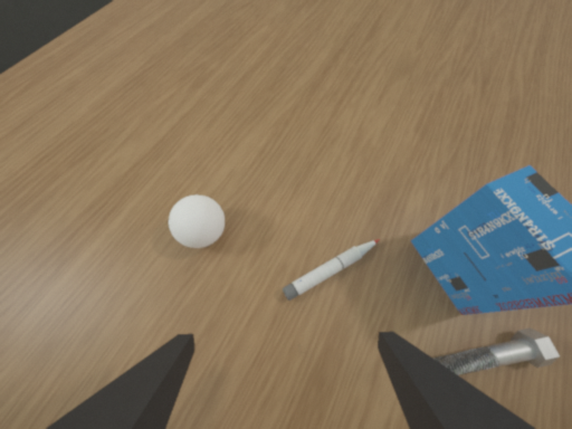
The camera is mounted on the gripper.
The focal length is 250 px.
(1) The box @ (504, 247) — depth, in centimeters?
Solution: Close to 12.8 cm.
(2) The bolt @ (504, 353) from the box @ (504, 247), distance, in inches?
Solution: roughly 3.1 in
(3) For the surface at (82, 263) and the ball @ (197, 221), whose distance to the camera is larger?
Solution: I'd go with the surface at (82, 263).
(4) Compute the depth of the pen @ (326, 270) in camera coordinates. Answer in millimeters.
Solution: About 183 mm from the camera.
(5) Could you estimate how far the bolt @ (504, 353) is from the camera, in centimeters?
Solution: That's 15.5 cm.
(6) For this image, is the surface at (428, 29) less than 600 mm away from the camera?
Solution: Yes.
